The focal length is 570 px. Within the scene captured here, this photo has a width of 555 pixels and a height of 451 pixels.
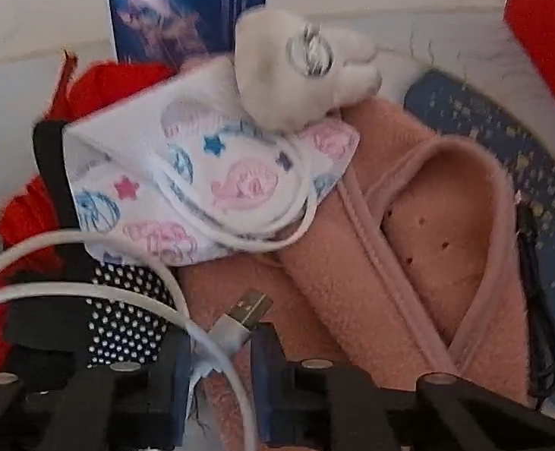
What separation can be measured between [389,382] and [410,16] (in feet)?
0.806

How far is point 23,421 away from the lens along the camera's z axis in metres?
0.083

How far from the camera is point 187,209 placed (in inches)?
7.39

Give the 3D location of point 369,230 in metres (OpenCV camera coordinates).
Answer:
(0.032, 0.002, 0.196)

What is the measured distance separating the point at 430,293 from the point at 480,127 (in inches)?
4.95

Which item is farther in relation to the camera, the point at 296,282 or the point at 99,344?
the point at 296,282

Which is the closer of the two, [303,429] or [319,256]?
[303,429]

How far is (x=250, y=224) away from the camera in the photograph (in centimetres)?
19.2

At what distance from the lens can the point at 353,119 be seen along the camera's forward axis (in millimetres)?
226

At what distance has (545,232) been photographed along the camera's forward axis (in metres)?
0.243

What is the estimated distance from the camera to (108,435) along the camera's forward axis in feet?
0.252

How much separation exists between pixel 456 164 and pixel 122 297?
5.03 inches

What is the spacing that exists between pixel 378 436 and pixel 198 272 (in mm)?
119

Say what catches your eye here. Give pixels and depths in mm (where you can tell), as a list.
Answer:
- pink fleece slipper (415, 244): 202 mm
- blue box (184, 13): 248 mm
- white plush tooth (301, 62): 200 mm
- white USB cable (45, 289)

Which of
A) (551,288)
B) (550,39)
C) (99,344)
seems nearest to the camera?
(99,344)

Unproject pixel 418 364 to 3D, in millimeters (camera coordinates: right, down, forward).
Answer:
(43, 42, 165)

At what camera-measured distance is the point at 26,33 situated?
29.5 cm

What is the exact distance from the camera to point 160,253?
0.590ft
